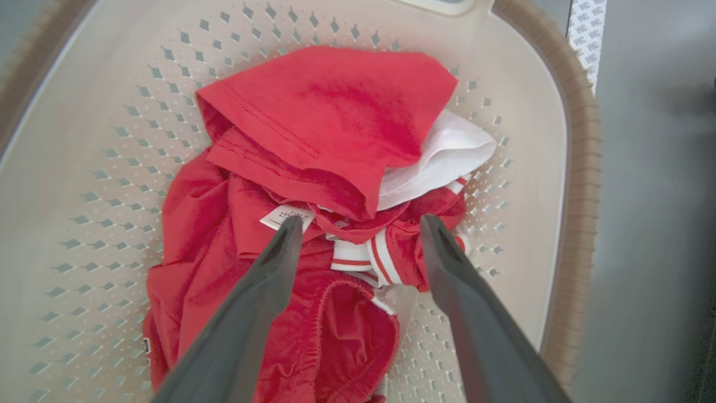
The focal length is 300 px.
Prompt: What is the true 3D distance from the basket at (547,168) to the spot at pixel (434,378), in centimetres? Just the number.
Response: 13.9

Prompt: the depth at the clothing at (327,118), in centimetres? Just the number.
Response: 16.6

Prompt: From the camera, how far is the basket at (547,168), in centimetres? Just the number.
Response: 14.5

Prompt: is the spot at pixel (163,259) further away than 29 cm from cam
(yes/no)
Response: No

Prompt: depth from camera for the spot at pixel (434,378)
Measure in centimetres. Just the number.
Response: 17.8

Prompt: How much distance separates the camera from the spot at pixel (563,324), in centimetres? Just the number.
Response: 11.8

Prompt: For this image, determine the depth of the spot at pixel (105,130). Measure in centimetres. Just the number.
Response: 13.1

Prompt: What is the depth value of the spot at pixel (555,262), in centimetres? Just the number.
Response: 13.1

